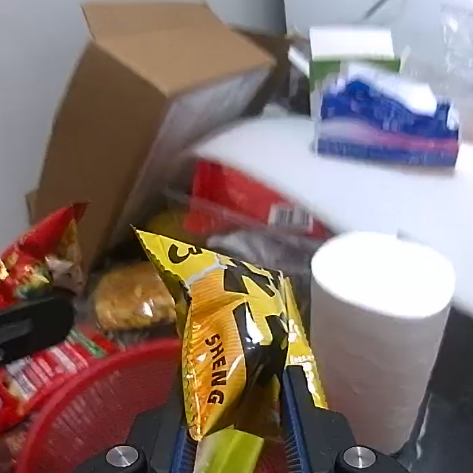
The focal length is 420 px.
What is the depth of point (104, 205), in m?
0.36
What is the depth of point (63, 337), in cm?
14.3
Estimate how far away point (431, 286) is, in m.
0.19
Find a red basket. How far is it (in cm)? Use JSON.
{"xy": [93, 406], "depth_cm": 25.3}
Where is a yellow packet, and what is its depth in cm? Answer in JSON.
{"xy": [228, 302], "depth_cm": 11.4}
